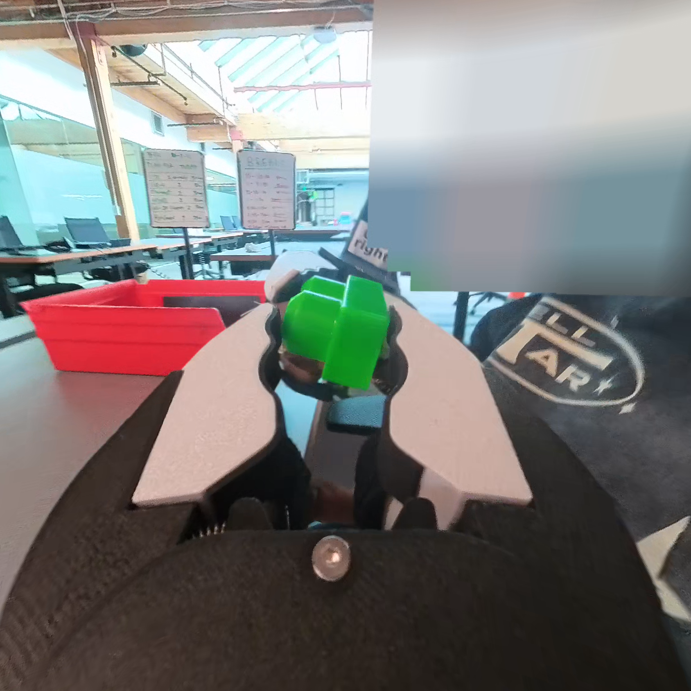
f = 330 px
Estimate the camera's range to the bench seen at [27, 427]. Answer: Roughly 33.6 centimetres from the viewpoint.
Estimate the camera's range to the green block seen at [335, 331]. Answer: Roughly 12.1 centimetres from the viewpoint.
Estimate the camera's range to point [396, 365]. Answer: Roughly 10.3 centimetres from the viewpoint.
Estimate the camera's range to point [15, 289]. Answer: Roughly 227.2 centimetres from the viewpoint.
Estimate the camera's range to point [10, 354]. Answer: Roughly 52.6 centimetres from the viewpoint.
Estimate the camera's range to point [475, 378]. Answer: Roughly 9.0 centimetres from the viewpoint.
